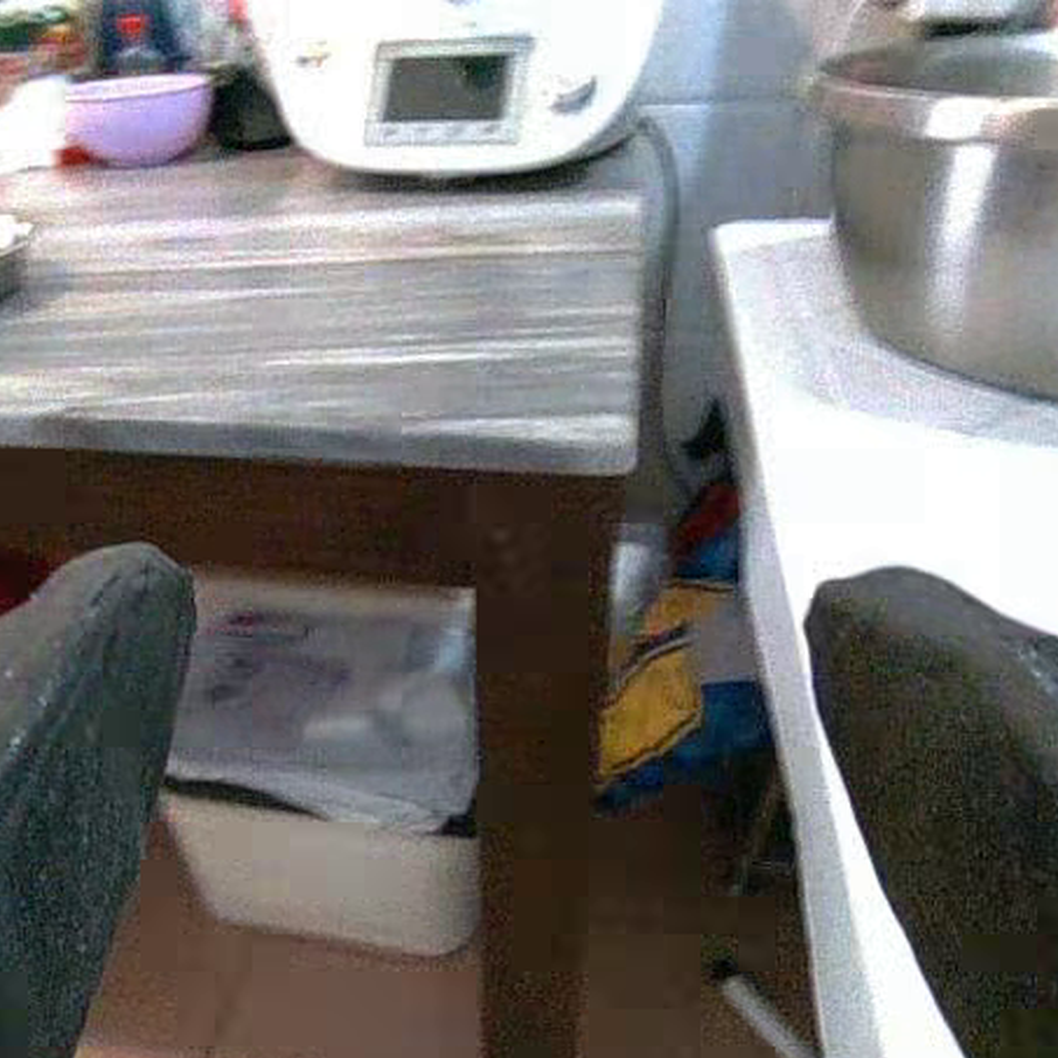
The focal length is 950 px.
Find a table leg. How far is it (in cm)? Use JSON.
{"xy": [545, 531], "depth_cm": 37.5}
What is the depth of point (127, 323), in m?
0.47
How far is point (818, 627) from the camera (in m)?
0.10
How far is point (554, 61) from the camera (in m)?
0.64
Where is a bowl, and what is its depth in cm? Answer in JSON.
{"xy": [134, 122], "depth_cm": 80.1}
